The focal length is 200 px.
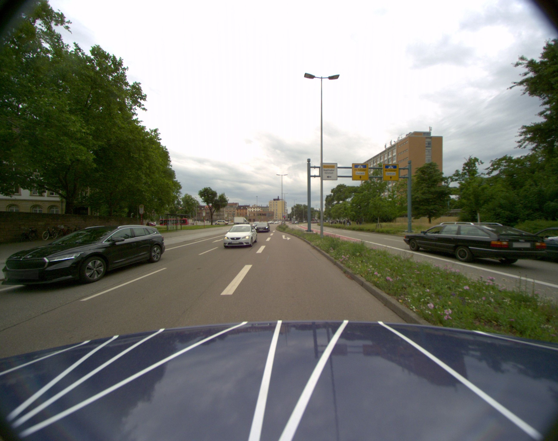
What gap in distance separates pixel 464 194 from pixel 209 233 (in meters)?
28.3

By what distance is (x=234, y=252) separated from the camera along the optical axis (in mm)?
11243

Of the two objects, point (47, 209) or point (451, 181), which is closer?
point (451, 181)

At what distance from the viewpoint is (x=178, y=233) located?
988 inches

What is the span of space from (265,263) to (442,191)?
36559 millimetres

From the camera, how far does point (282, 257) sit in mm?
9290

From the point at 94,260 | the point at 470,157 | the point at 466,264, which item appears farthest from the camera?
the point at 470,157

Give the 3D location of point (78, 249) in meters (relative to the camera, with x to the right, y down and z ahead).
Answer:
(-5.80, 0.77, 5.65)

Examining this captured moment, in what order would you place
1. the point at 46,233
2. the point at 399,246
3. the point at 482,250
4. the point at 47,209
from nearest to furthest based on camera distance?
1. the point at 482,250
2. the point at 399,246
3. the point at 46,233
4. the point at 47,209

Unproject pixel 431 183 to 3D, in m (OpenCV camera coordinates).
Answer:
(25.03, -6.47, 32.51)

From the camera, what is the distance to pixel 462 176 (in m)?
31.8

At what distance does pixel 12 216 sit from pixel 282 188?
3834cm

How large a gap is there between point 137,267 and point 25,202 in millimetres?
52936

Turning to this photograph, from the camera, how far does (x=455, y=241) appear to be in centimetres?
735

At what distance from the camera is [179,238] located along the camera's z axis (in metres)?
21.3

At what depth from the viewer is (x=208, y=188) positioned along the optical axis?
5453cm

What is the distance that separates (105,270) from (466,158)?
44877mm

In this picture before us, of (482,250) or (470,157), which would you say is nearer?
(482,250)

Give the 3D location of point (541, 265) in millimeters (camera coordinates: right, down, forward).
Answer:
(6907, 1121, 5167)

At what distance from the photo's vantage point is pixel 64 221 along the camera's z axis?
18.2m

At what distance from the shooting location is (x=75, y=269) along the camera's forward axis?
5.13 meters

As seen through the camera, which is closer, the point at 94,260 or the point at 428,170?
the point at 94,260

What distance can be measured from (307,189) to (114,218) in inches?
1080
